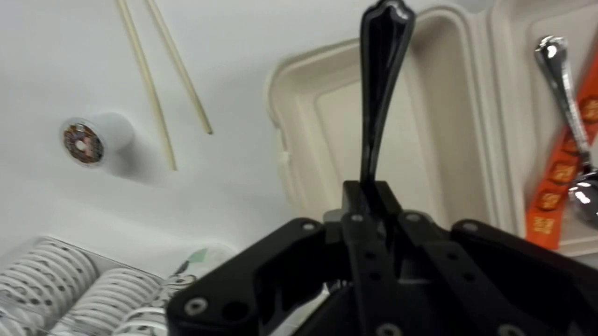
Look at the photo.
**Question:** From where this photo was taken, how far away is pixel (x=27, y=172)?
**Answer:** Maybe 16.2 in.

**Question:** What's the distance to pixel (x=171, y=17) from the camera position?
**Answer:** About 12.1 in from the camera.

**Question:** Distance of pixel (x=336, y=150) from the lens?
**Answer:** I'd say 12.3 in.

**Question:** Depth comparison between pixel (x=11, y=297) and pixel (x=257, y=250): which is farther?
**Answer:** Probably pixel (x=11, y=297).

